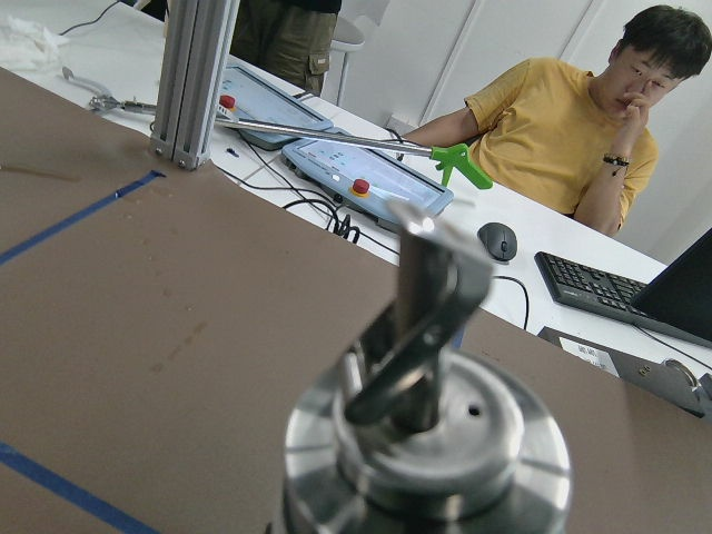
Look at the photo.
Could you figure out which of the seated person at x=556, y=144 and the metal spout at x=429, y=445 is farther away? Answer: The seated person is further.
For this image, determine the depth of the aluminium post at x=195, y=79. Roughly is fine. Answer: 56 centimeters, roughly.
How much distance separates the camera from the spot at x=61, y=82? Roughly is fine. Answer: Looks like 91 centimeters.
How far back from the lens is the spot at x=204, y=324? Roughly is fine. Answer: It's roughly 46 centimeters from the lens.
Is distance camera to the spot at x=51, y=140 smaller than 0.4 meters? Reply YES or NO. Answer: NO
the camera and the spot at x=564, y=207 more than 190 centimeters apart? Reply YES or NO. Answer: NO
